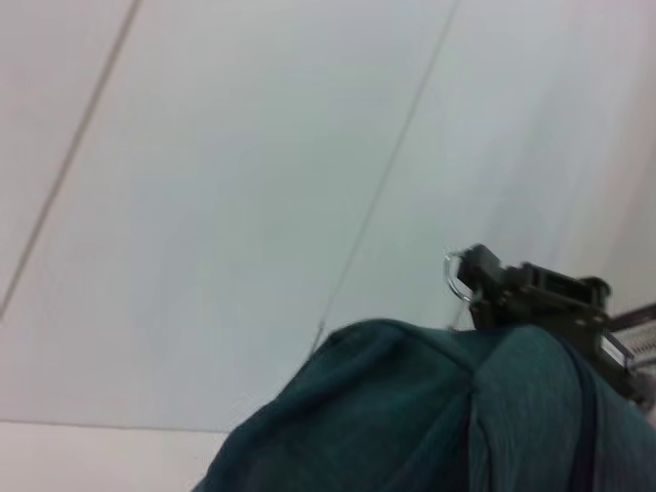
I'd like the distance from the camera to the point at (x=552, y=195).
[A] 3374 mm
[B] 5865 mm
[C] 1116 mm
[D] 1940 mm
C
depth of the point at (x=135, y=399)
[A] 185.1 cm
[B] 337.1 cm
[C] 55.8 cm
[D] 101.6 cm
C
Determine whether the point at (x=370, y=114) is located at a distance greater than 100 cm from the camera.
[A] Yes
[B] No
B
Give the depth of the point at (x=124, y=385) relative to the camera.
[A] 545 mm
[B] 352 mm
A
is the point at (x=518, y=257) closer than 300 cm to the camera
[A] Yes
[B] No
A
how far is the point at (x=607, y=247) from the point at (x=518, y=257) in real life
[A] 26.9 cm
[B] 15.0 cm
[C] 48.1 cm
C
